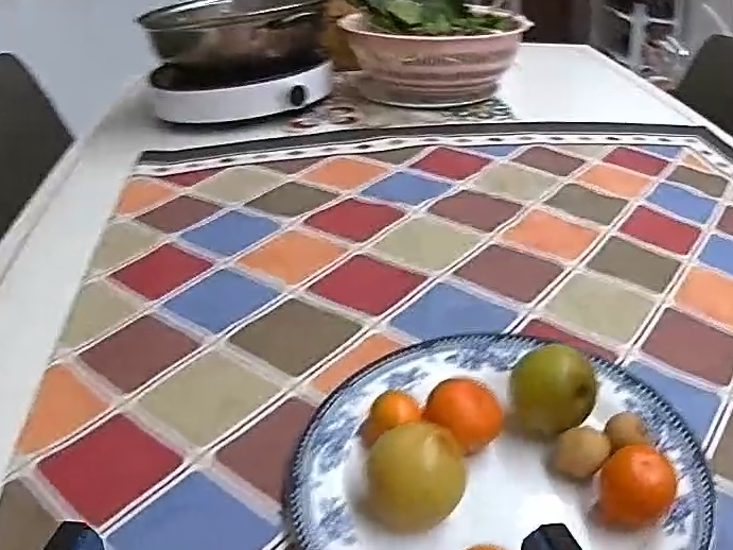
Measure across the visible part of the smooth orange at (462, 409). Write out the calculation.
Physical size ≈ 4.0 cm
Edge pixels: (436, 386), (495, 437)
Apparent size = √((495 − 436)² + (437 − 386)²) = 78 px
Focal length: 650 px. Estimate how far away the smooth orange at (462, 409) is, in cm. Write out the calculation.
Distance = focal length × physical size ÷ apparent size = 650 × 4.0 ÷ 78 = 33.3 cm
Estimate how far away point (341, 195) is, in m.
0.599
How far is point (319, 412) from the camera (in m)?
0.358
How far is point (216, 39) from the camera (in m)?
0.718
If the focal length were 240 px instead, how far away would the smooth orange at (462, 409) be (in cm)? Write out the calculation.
Distance = focal length × physical size ÷ apparent size = 240 × 4.0 ÷ 78 = 12.3 cm
